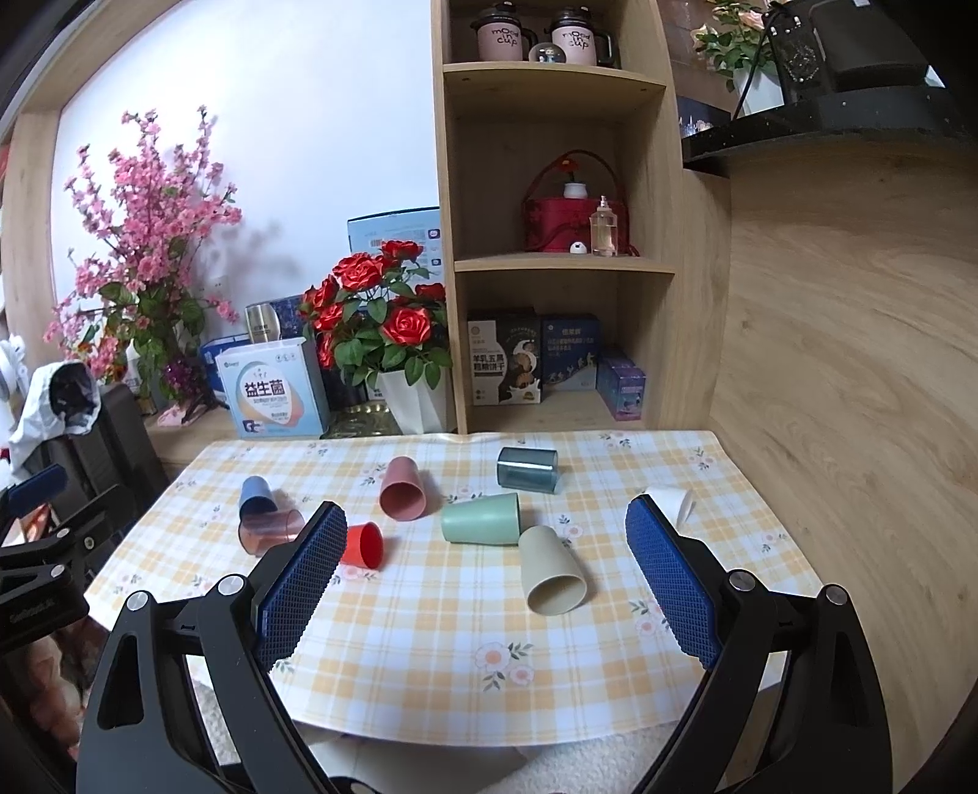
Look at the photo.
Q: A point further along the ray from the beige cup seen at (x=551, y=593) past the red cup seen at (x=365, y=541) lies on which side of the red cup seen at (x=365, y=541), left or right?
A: left
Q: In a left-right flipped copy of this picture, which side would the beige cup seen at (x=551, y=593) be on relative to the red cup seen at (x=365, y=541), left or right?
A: left
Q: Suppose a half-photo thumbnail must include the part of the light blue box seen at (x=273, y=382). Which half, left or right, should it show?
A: left
